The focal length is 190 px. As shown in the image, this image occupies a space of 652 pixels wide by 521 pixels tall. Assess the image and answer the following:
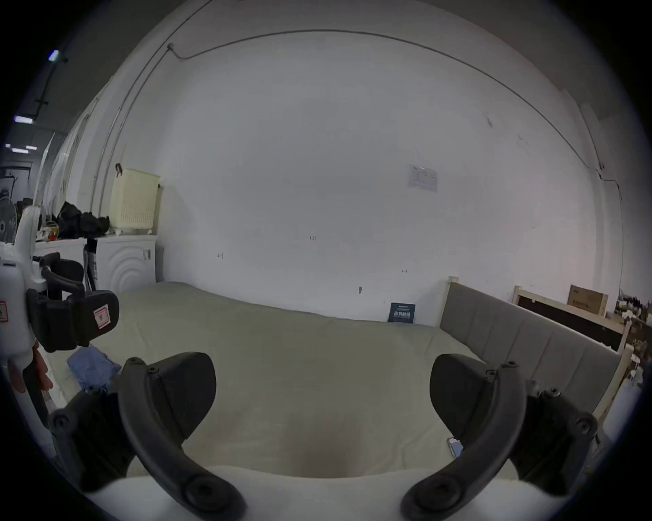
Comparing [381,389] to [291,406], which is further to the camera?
[381,389]

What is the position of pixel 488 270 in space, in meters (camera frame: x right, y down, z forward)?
(1.257, 0.077, 1.147)

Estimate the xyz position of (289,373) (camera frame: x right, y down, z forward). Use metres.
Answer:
(-0.123, 0.375, 0.565)

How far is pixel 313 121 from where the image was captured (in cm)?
109.9

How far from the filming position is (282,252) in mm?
1195

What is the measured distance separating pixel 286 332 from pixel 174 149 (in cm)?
175.5

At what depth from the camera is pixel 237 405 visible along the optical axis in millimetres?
379

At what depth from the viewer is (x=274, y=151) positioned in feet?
3.712

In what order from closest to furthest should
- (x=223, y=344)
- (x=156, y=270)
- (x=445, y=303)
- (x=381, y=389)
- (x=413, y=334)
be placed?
1. (x=381, y=389)
2. (x=223, y=344)
3. (x=413, y=334)
4. (x=445, y=303)
5. (x=156, y=270)

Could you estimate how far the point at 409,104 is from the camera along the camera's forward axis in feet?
3.458

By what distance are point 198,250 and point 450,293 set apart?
1759 mm

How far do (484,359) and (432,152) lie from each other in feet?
4.296

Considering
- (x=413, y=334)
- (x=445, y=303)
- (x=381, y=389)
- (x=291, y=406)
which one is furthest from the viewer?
(x=445, y=303)

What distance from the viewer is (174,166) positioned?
1164mm

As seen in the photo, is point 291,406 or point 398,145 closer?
point 291,406

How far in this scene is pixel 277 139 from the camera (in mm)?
1120

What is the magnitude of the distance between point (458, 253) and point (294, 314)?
1.174 metres

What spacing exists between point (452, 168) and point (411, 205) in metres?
0.474

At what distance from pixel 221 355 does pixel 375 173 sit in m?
1.256

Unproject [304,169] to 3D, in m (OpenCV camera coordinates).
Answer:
(-0.138, -0.581, 1.140)

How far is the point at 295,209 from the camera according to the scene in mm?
1167

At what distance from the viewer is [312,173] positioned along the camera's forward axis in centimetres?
114.0

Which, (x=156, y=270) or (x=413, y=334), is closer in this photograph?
(x=413, y=334)
